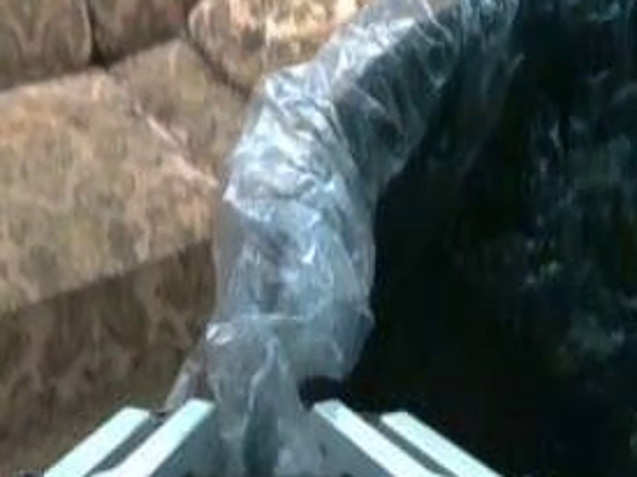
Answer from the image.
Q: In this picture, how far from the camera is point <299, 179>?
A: 20.9 centimetres
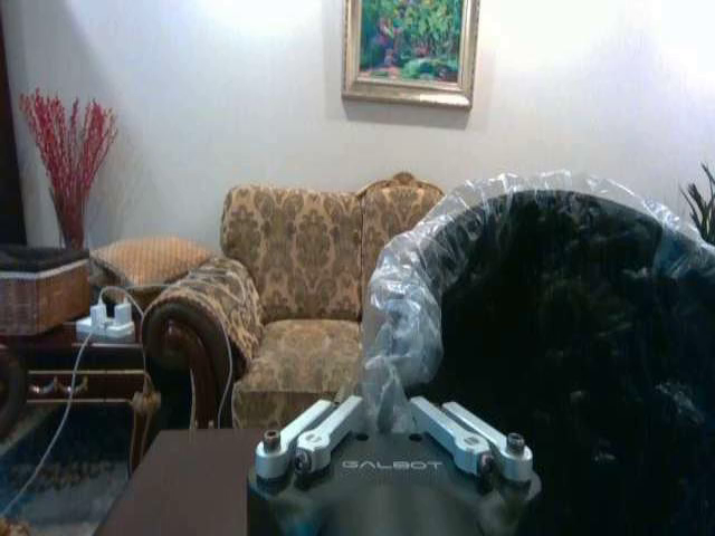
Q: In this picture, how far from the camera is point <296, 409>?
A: 135.1 centimetres
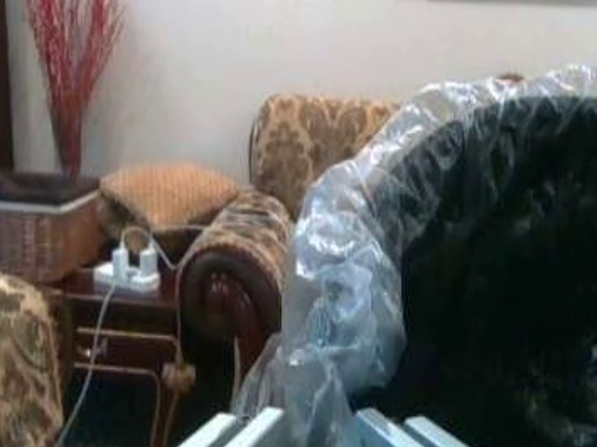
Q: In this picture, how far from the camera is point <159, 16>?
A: 235.9 centimetres
